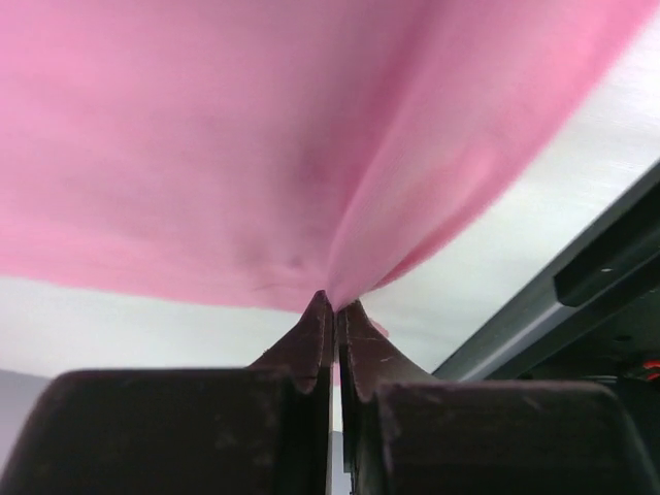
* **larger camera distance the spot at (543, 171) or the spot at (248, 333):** the spot at (248, 333)
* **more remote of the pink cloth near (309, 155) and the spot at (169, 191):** the spot at (169, 191)
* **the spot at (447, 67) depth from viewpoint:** 3.6 inches
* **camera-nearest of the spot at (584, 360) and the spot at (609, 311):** the spot at (609, 311)
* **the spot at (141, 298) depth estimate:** 8.3 inches
